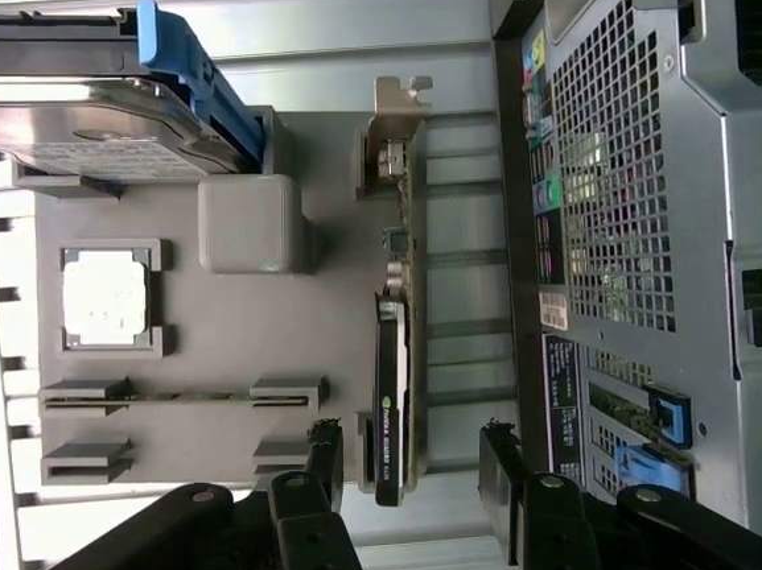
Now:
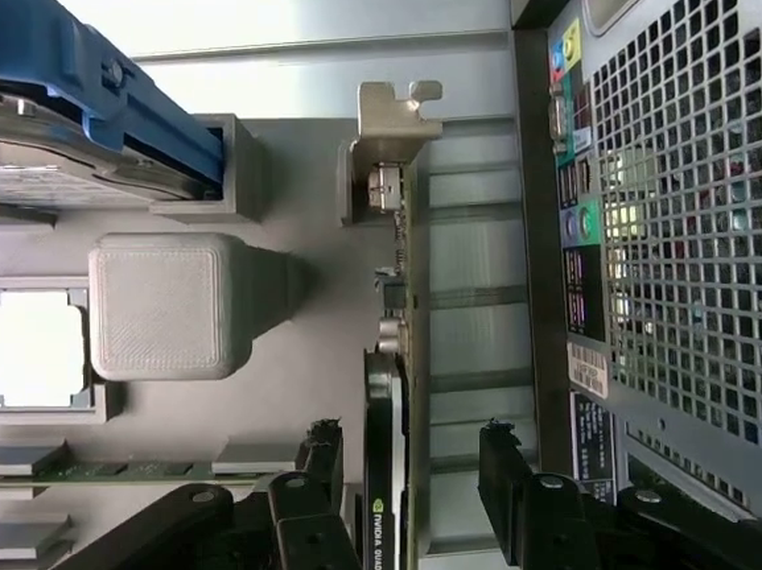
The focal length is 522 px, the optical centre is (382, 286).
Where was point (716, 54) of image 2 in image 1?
[624, 58]
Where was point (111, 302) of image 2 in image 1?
[214, 218]
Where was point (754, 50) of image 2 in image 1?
[643, 54]
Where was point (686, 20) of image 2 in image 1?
[607, 34]
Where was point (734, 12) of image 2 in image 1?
[632, 29]
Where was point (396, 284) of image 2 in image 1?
[400, 233]
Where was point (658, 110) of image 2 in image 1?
[593, 99]
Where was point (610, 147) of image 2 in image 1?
[565, 129]
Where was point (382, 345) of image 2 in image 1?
[389, 282]
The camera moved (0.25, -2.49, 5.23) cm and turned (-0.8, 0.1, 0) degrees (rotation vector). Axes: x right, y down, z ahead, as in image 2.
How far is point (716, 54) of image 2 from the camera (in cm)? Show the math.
Match in image 1: (624, 58)
Lens distortion: small
Corrected for the turn = (624, 58) rotated by (0.8, -0.1, 0) degrees = (624, 49)
Shift in x = 624 - 716 = -92 px
Pixels from centre = 624 - 382 = 242 px
Depth = (focal length · move right - pixels from centre · move ahead) / shift = (522 · 0.25 - 242 · 5.23) / (-92) = (130.5 - 1265.66) / (-92) = -1135.16 / (-92) = 12.3 cm
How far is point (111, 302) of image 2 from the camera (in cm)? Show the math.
Match in image 1: (214, 218)
Lens distortion: small
Corrected for the turn = (214, 218) rotated by (0.8, -0.1, 0) degrees = (213, 211)
Shift in x = 213 - 111 = 102 px
Pixels from centre = 213 - 382 = -169 px
Depth = (focal length · move right - pixels from centre · move ahead) / shift = (522 · 0.25 - (-169) · 5.23) / 102 = (130.5 - (-883.87)) / 102 = 1014.37 / 102 = 9.9 cm
